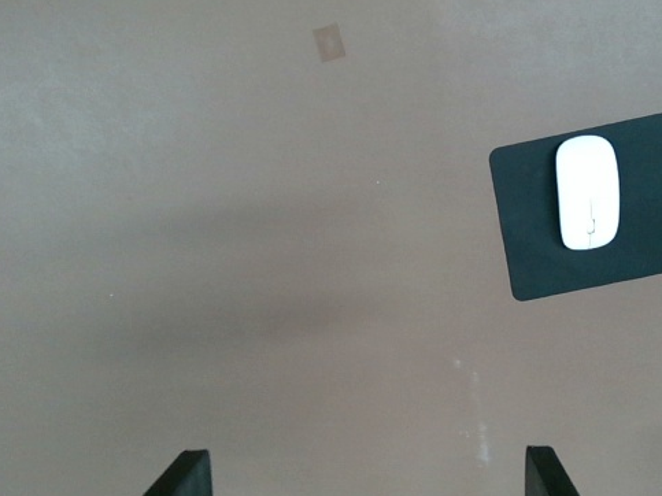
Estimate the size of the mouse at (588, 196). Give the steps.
Physical size ≈ 11.1 cm
Opposite edges: (585, 136), (591, 248)
Apparent size = √((591 - 585)² + (248 - 136)²) = 112 px
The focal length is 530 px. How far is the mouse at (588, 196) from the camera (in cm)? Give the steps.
Depth = focal length · physical size / apparent size = 530 · 11.1 / 112 = 52.5 cm
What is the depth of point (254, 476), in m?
0.615
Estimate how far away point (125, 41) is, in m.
0.489
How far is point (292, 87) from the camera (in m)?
0.501
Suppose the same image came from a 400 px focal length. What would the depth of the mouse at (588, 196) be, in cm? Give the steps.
Depth = focal length · physical size / apparent size = 400 · 11.1 / 112 = 39.6 cm
